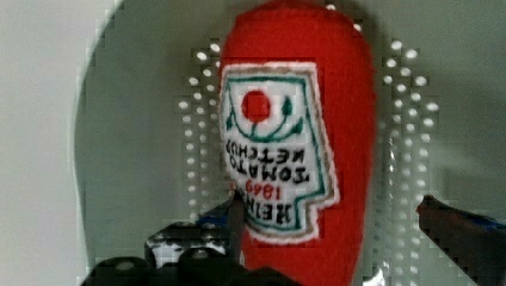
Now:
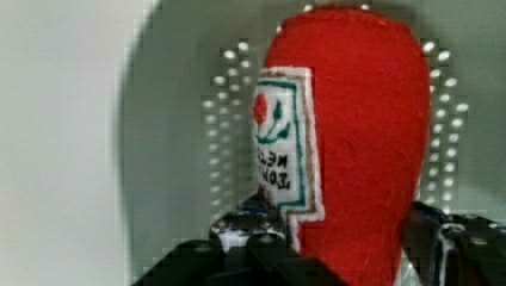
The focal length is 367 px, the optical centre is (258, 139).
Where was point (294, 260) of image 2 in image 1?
on the gripper
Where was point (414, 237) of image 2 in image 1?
on the gripper
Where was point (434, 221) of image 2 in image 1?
on the gripper
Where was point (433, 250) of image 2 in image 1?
on the gripper
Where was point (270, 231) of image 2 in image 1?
on the gripper
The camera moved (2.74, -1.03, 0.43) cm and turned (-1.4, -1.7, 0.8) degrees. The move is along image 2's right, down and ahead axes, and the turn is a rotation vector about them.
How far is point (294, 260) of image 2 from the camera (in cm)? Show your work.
Match in image 1: it moves with the camera, so can't triangulate
Depth by eye ≈ 9.2 cm
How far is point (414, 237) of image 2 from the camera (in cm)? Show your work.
Match in image 1: it moves with the camera, so can't triangulate
Depth by eye ≈ 14.0 cm
